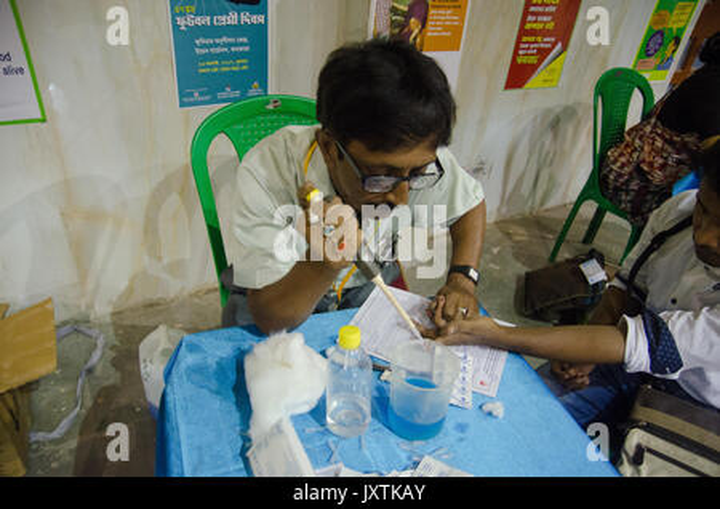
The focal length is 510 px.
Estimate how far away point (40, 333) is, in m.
1.08
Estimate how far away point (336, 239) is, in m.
0.68
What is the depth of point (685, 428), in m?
0.70
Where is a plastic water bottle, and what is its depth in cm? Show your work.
Location: (349, 384)
Opposite edges: (348, 436), (349, 325)
Size in pixels = √((349 − 348)² + (436 − 325)²) = 111 px
True size ≈ 14.8 cm
Distance from the camera = focal length × true size / size in pixels = 510 × 14.8 / 111 = 68.0 cm
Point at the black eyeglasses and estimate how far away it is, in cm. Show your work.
Location: (396, 181)
Opposite edges: (351, 167), (439, 180)
Size in pixels = √((439 − 351)² + (180 − 167)²) = 89 px
True size ≈ 13.2 cm
Distance from the camera = focal length × true size / size in pixels = 510 × 13.2 / 89 = 75.6 cm
